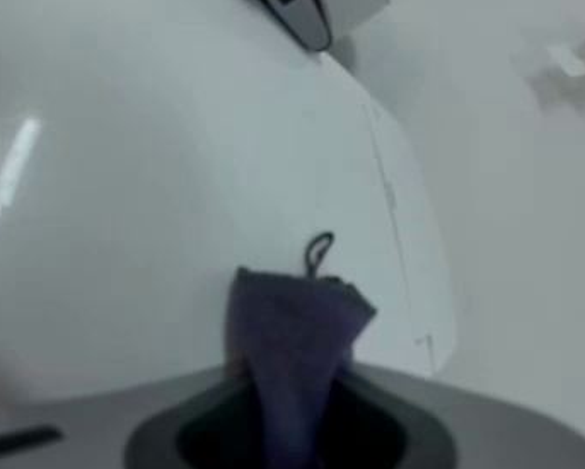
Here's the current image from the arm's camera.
Question: Taking 34 cm as the threshold, is point 248,140 beyond it from the camera?
[A] No
[B] Yes
Answer: A

Question: Taking 3.3 cm as the threshold, is point 98,254 beyond it from the camera?
[A] No
[B] Yes
Answer: B

Question: Taking 5 cm as the threshold, is point 196,275 beyond it from the camera?
[A] Yes
[B] No
Answer: A

Question: Taking 20 cm as the threshold, is point 430,336 beyond it from the camera?
[A] Yes
[B] No
Answer: A

Question: Taking 20 cm as the threshold, is point 355,321 beyond it from the camera?
[A] No
[B] Yes
Answer: A

Question: Taking 40 cm as the threshold, is point 217,4 beyond it from the camera?
[A] No
[B] Yes
Answer: A

Question: Between point 248,140 and point 196,275, what's the distance?
[A] 2 cm
[B] 1 cm
[C] 4 cm
[D] 8 cm
Answer: D

Question: Tell me the distance from the viewpoint to point 79,357.
[A] 4 cm
[B] 2 cm
[C] 6 cm
Answer: C

